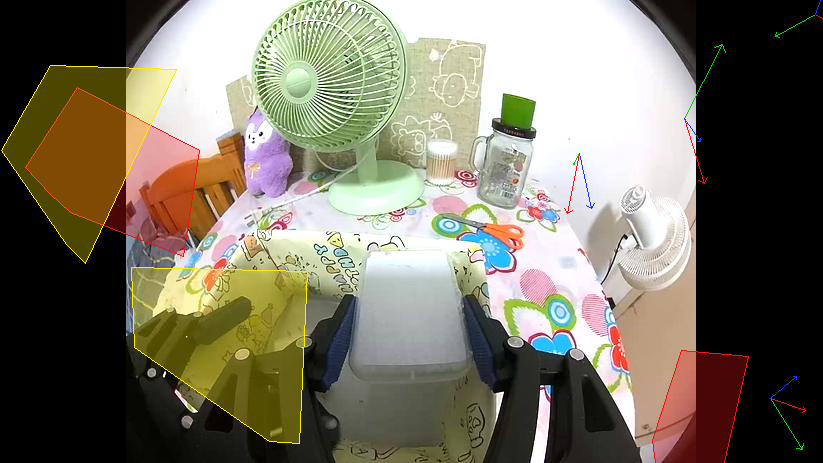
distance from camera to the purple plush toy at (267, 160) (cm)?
34.8 centimetres
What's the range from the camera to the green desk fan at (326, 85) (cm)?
16.8 centimetres
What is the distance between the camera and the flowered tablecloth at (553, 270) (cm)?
25.0 centimetres
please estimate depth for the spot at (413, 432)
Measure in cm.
12.9 centimetres
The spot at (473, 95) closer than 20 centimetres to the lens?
no
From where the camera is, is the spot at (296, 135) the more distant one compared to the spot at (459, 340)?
yes
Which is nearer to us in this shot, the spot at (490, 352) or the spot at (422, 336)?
the spot at (490, 352)
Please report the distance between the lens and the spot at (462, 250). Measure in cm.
15.1 centimetres
